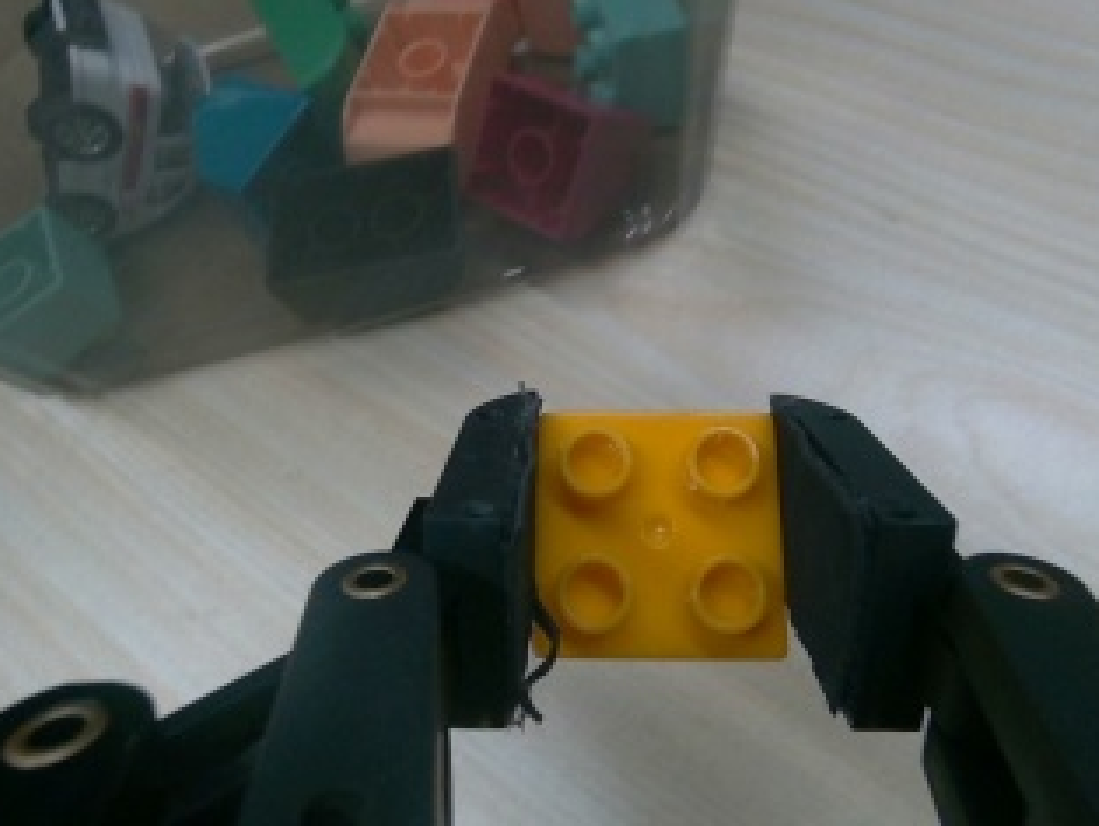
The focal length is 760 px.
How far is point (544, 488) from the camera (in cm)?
9.6
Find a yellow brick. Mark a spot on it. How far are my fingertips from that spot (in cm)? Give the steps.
Where the fingertips would meet: at (650, 449), depth ≈ 11.2 cm
Yellow brick: at (656, 488), depth ≈ 9.5 cm
Ahead = object depth − fingertip depth = 9.5 − 11.2 = -1.7 cm
Right of the fingertips ≈ -0.1 cm
Down from the fingertips ≈ 0.4 cm
Distance = √(ahead² + right² + down²) = √((-1.7)² + (-0.1)² + 0.4²) = 1.7 cm
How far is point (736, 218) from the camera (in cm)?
20.2
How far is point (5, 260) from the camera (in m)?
0.15
